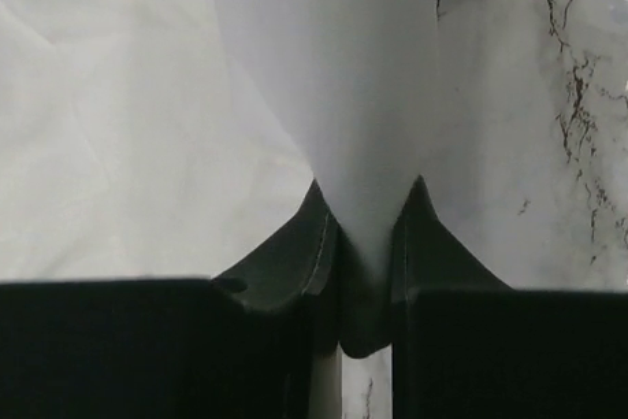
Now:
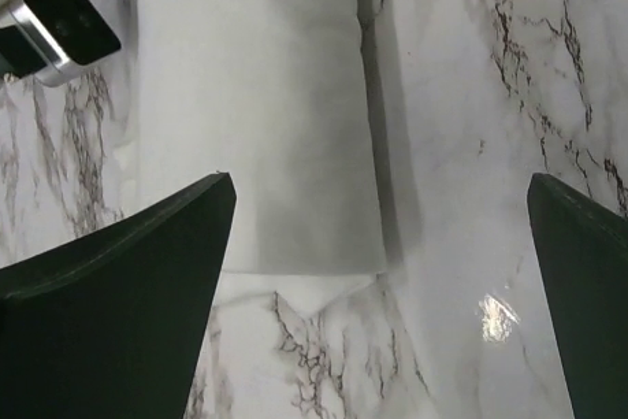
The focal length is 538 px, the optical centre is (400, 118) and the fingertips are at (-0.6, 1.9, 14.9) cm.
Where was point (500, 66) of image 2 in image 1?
[564, 130]
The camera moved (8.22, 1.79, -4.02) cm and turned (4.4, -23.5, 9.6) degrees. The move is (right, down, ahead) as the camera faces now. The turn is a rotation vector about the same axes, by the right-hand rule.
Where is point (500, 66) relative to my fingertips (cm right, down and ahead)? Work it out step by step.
In image 1: (564, 130)
Lens distortion: small
Without the rotation = (564, 130) rotated by (-4.4, 23.5, -9.6) degrees = (862, 124)
Disparity in x = 862 - 500 = 362 px
Pixels from centre = 862 - 400 = 462 px
Depth = (focal length · move right - pixels from centre · move ahead) / disparity = (538 · 8.22 - 462 · (-4.02)) / 362 = (4422.36 - (-1857.24)) / 362 = 6279.6 / 362 = 17.3 cm
Right of the camera = (x - centre x) · depth / focal length = (500 - 400) · 17.3 / 538 = 3.2 cm
Down from the camera = (y - centre y) · depth / focal length = (66 - 118) · 17.3 / 538 = -1.7 cm
From the fingertips = (right, down, depth) - fingertips = (3.2, -1.7, 17.3) - (-0.6, 1.9, 14.9) = (3.8, -3.6, 2.4) cm
Would closing now pinch that exact spot? no
